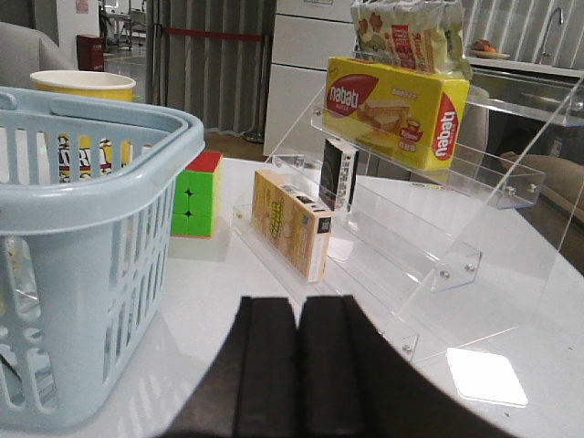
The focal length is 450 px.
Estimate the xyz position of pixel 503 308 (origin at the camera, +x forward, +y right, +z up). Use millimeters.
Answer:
(510, 241, -113)

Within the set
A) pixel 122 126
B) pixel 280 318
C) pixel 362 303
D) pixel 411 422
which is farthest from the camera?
pixel 362 303

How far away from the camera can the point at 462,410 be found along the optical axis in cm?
7.4

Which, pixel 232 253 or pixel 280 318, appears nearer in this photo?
pixel 280 318

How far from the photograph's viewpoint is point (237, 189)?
2.490 ft

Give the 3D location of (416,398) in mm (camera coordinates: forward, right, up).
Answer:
(76, 21, -32)

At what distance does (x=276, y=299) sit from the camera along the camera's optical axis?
0.111 metres

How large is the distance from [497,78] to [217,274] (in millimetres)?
362

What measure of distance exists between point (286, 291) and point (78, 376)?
9.78 inches

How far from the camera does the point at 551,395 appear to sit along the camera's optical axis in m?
0.389

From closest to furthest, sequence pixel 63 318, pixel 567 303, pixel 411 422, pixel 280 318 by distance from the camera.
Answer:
pixel 411 422
pixel 280 318
pixel 63 318
pixel 567 303

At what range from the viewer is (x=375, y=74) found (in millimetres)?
501

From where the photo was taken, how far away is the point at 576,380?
0.411 metres

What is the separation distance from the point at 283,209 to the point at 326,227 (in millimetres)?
70

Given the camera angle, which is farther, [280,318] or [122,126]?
[122,126]

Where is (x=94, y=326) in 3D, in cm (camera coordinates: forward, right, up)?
(26.8, -11.5, -7.0)

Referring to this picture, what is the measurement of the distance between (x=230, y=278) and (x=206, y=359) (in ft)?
0.424

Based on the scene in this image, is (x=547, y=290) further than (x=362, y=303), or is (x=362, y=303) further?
(x=547, y=290)

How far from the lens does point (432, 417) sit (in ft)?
0.235

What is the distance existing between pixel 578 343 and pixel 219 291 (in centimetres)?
37.5

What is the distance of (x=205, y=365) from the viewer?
1.236ft

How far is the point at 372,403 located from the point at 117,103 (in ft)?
1.269

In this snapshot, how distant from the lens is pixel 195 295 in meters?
0.467
